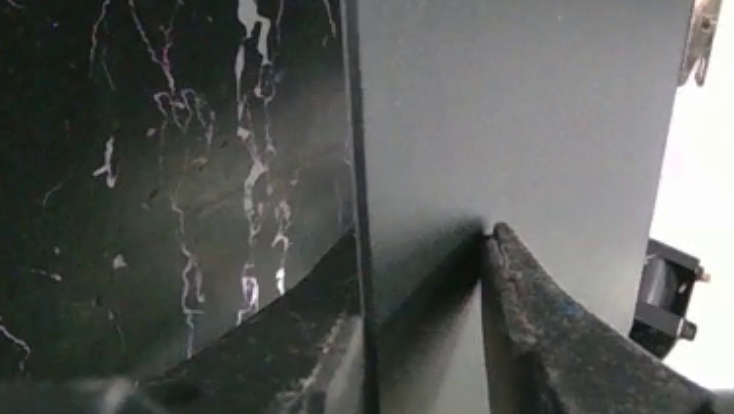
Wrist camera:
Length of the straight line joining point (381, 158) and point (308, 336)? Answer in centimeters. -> About 2.3 cm apart.
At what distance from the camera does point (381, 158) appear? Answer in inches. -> 4.0 in from the camera.
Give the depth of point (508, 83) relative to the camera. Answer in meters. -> It's 0.133 m away.
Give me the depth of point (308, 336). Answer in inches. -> Around 3.6 in.
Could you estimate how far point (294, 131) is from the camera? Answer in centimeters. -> It's roughly 35.4 cm from the lens.
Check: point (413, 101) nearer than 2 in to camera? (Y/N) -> N.
